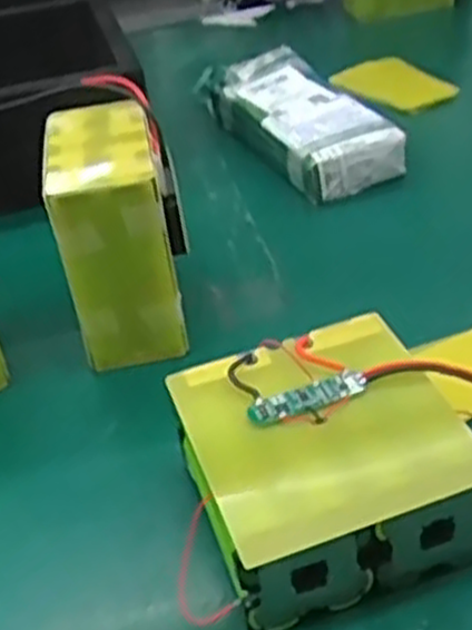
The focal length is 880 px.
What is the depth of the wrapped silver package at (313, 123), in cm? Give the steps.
Endpoints: (235, 64), (381, 183)
Physical size ≈ 19.4 cm
Apparent size = √((381 − 235)² + (183 − 64)²) = 188 px
Depth = focal length × physical size ÷ apparent size = 880 × 19.4 ÷ 188 = 90.8 cm
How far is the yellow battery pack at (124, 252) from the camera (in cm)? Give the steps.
Endpoints: (86, 106), (133, 366)
Physical size ≈ 19.4 cm
Apparent size = √((133 − 86)² + (366 − 106)²) = 264 px
Depth = focal length × physical size ÷ apparent size = 880 × 19.4 ÷ 264 = 64.7 cm
